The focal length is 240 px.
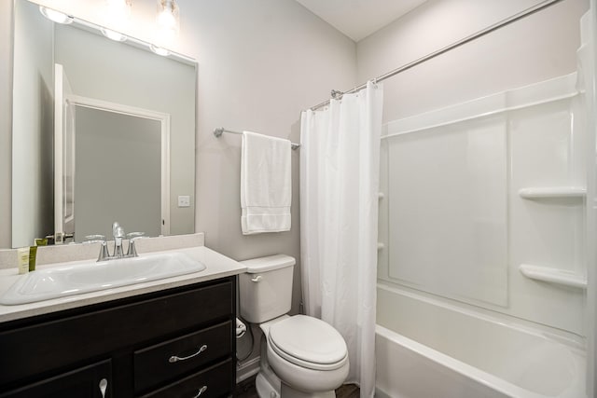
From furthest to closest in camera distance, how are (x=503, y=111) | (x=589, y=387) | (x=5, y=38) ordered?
(x=503, y=111) → (x=5, y=38) → (x=589, y=387)

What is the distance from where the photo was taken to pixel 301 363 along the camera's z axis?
1.11 meters

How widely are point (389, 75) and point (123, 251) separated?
1693 mm

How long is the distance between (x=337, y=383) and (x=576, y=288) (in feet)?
4.32

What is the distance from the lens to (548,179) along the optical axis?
1.33 m

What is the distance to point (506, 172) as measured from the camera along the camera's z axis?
57.9 inches

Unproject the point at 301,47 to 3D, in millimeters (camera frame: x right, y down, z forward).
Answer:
(26, -1228, 1935)

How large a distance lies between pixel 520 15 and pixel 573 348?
62.4 inches

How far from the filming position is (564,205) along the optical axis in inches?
50.3

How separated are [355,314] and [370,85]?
54.7 inches

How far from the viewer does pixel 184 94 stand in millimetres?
1395

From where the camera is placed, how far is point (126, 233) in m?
1.23

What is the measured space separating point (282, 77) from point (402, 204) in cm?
139

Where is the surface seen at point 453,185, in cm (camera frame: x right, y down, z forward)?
(110, -9, 170)

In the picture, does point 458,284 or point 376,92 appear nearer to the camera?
point 376,92

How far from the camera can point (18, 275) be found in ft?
2.91

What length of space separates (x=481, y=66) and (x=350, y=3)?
1.09m

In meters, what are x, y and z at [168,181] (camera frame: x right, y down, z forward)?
(-0.73, -0.10, 1.35)

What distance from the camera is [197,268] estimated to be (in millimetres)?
960

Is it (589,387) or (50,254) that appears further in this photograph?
(50,254)

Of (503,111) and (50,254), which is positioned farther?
(503,111)

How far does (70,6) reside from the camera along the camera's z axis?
1.10 meters

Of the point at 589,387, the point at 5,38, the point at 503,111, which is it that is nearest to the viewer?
the point at 589,387
